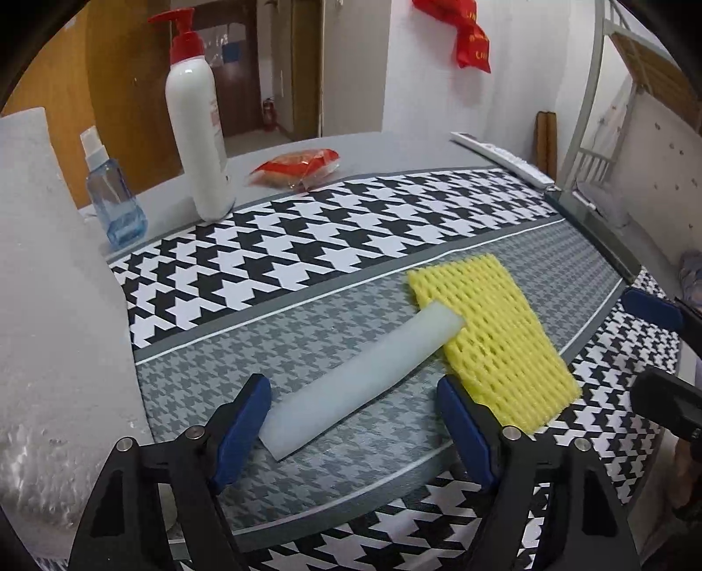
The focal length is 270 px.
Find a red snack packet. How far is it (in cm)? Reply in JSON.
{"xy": [301, 169], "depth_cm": 22.7}
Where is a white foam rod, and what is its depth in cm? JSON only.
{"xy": [306, 413], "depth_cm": 10.4}
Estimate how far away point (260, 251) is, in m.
0.183
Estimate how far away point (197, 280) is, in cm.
16.6
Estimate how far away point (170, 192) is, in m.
0.256
